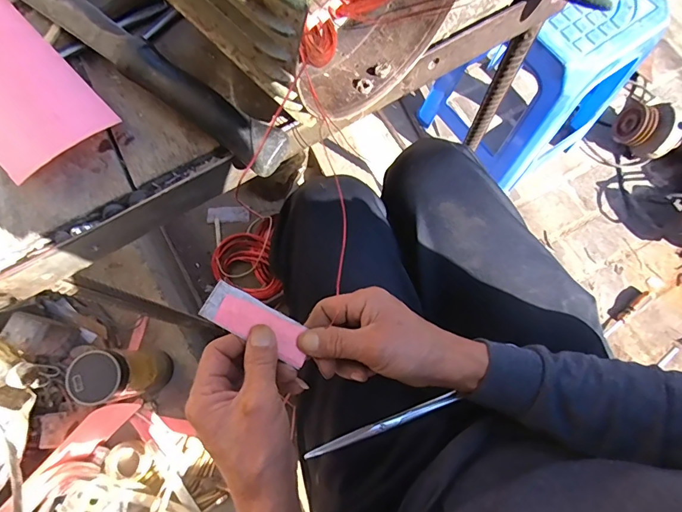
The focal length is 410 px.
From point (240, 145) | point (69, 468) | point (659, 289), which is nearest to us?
point (240, 145)

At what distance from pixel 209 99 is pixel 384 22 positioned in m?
0.15

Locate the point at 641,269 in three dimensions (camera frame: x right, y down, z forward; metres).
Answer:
(0.811, 0.036, 1.110)

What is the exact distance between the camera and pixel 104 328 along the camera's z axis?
0.67 metres

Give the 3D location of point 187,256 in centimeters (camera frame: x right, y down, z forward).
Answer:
(-34.9, 0.2, 93.7)

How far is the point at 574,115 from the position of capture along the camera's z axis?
1.22 m

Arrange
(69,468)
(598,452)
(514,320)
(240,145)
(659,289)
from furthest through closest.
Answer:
(659,289) → (69,468) → (514,320) → (598,452) → (240,145)

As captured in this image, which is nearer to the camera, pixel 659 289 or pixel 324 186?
pixel 324 186

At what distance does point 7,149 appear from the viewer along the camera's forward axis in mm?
283

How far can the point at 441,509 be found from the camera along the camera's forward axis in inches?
14.87

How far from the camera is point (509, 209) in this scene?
0.47 metres

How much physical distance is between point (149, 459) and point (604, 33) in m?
1.09

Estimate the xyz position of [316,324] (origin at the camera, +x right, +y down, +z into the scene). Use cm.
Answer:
(-2.1, 6.0, 35.8)

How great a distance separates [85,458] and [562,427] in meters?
0.63

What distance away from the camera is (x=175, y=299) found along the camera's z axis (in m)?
0.76

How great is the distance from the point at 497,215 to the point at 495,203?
0.02 metres

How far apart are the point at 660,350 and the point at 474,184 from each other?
0.95 metres

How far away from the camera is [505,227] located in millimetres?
458

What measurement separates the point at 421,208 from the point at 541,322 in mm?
180

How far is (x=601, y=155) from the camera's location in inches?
47.08

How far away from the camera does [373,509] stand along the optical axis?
38.9 cm

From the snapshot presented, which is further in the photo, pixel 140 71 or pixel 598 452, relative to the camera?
pixel 598 452

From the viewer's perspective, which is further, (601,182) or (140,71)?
(601,182)
